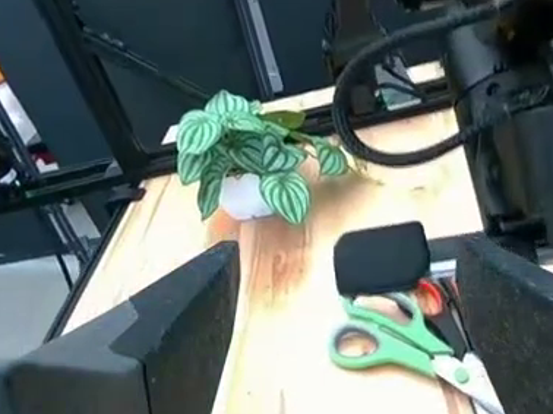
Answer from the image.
If I want a cropped picture showing the plant without the scissors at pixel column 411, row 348, should I cut from the right or left side?
right

If I poke the scissors on its left side, will it slide toward the centre of the photo?
no

If you convert top-origin pixel y to y-up coordinates using y' = height - y, which has the larger y', the plant or the scissors?
the plant

Suppose a sound pulse were emitted from the camera. Which would it hit later, the plant or the scissors?
the plant

